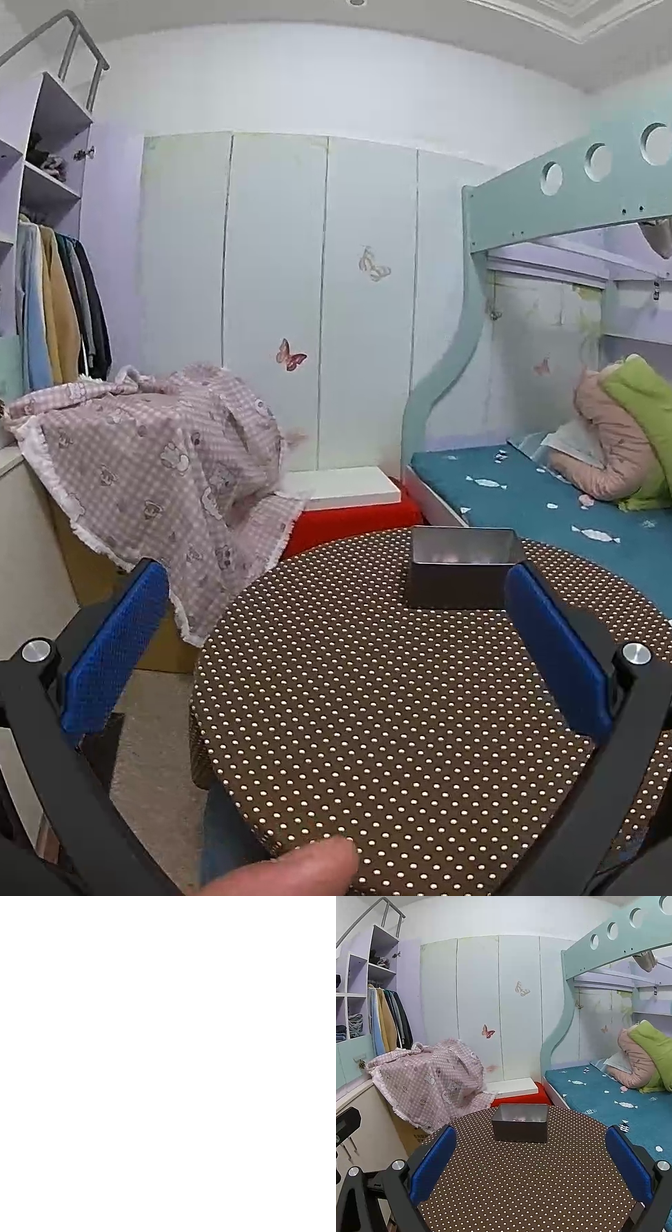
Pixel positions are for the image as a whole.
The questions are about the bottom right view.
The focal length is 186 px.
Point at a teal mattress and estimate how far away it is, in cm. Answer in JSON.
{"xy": [650, 1112], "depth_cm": 98.9}
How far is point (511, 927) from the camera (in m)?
1.378
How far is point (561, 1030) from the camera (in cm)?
177.1
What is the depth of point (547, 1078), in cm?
172.1
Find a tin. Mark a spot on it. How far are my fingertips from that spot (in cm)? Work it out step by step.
Where the fingertips would meet: at (531, 1126), depth ≈ 12.9 cm
Tin: at (520, 1127), depth ≈ 45.2 cm
Ahead = object depth - fingertip depth = 45.2 - 12.9 = 32.3 cm
Right of the fingertips ≈ -2.5 cm
Down from the fingertips ≈ 9.6 cm
Distance = √(ahead² + right² + down²) = √(32.3² + (-2.5)² + 9.6²) = 33.8 cm
